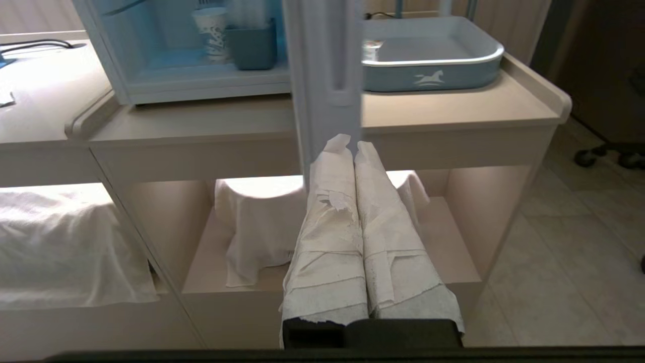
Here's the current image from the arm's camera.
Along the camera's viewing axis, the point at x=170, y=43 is 29.0 inches out.
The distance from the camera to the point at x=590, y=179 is 67.5 inches.
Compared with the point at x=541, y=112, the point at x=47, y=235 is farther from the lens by 12.4 inches.
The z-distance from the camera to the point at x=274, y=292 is 34.9 inches.
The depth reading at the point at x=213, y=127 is 22.6 inches.
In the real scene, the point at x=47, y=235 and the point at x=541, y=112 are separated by 46.7 inches, point to point.
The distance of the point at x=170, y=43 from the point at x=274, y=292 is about 26.3 inches.
